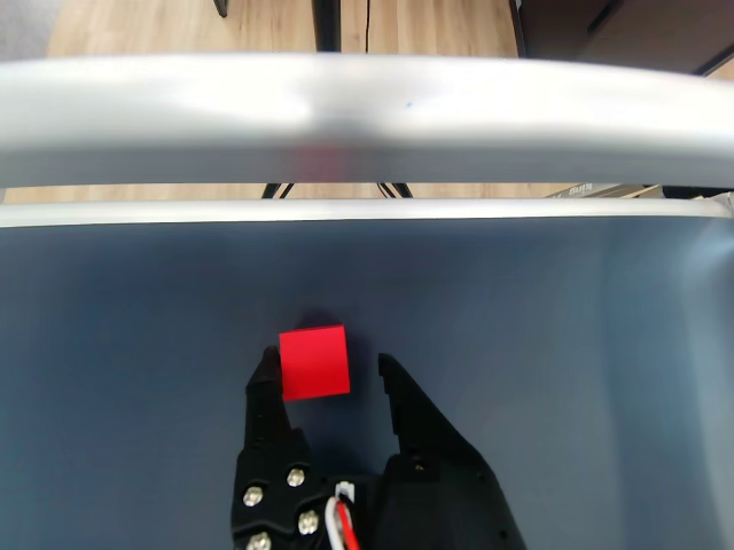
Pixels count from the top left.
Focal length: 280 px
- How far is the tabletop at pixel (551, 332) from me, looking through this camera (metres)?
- 0.167 metres, roughly.
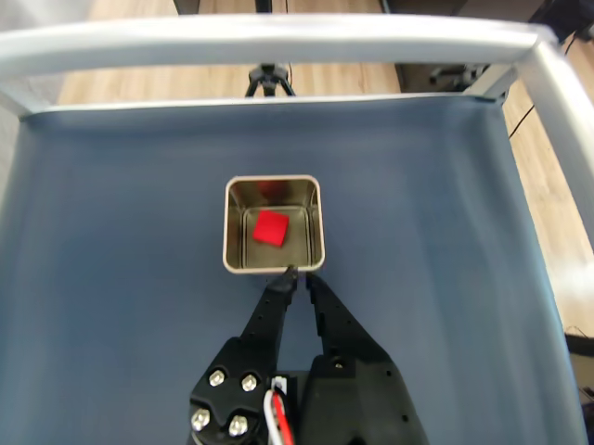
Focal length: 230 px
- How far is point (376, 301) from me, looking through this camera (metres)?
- 0.218 metres, roughly.
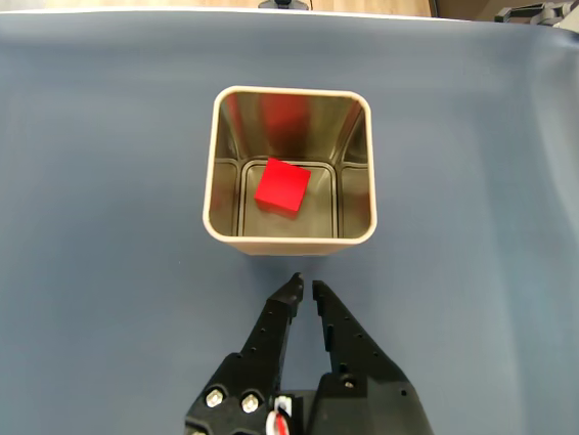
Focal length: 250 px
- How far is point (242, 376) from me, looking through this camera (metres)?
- 0.080 metres, roughly.
